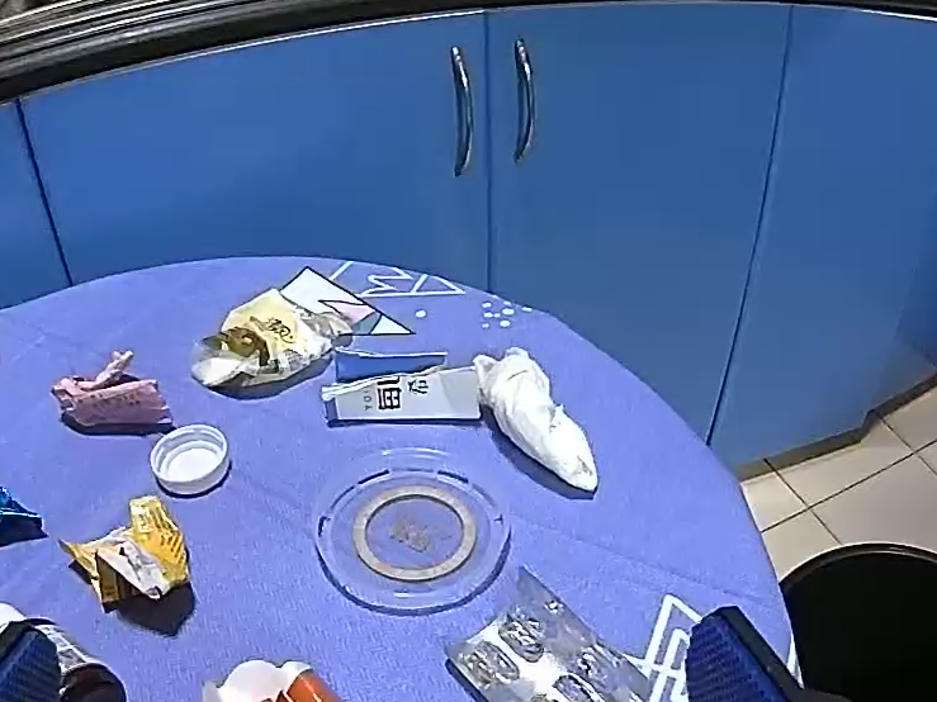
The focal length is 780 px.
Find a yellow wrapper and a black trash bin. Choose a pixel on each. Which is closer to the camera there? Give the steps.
Yellow wrapper: at (145, 559), depth ≈ 29.9 cm
Black trash bin: at (898, 627), depth ≈ 40.8 cm
Depths: 29.9 < 40.8
Closer to the camera: yellow wrapper
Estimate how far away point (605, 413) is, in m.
0.405
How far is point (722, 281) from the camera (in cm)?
84.5
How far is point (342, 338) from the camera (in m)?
0.466
